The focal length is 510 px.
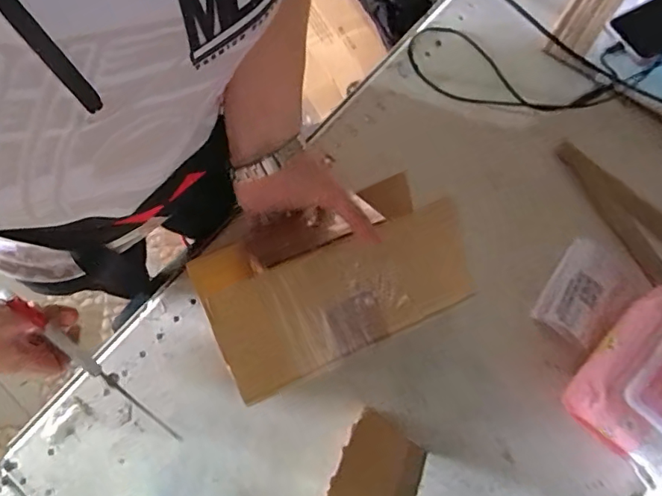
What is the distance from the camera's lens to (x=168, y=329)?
0.523m

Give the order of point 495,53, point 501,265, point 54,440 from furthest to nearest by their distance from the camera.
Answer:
point 495,53 → point 501,265 → point 54,440

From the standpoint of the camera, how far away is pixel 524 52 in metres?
0.706

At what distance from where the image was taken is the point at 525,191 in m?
0.659

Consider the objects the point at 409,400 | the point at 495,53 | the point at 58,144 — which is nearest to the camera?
the point at 58,144

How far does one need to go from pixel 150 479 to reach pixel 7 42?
17.65 inches

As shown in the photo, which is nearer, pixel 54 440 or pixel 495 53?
pixel 54 440

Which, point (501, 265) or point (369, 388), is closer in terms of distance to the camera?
point (369, 388)

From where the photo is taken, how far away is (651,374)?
0.564 meters

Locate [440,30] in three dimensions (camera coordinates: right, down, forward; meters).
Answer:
(0.135, -0.283, 0.696)

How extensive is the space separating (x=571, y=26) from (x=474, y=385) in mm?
499

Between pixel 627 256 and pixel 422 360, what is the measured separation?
0.275m

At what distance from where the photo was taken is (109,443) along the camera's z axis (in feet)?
1.580

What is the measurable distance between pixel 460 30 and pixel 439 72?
6.8cm

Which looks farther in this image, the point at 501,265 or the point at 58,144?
the point at 501,265

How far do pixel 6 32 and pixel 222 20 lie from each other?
0.082 metres

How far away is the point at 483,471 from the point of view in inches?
21.89

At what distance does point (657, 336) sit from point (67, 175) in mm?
581

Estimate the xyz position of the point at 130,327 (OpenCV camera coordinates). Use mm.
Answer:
(-215, 85, 517)

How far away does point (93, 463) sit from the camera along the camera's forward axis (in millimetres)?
474

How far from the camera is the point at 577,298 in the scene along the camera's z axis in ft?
1.920

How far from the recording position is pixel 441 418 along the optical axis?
22.21 inches

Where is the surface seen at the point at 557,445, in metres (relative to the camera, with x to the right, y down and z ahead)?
(0.217, 0.197, 0.580)
